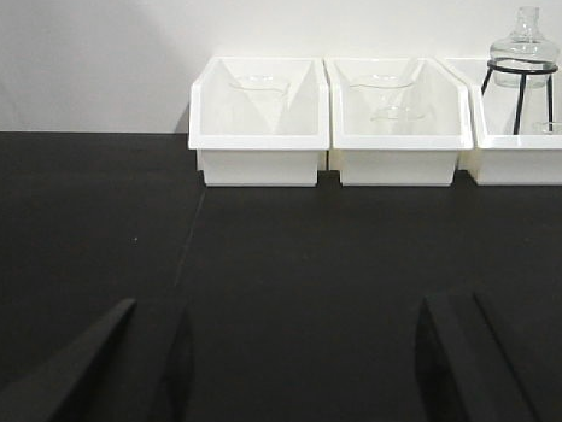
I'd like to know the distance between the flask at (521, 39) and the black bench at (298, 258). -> 37.8 centimetres.
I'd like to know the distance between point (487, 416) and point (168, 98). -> 80.3 centimetres.
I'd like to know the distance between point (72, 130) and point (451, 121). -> 53.0 centimetres.
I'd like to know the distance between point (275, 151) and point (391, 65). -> 26.3 centimetres.
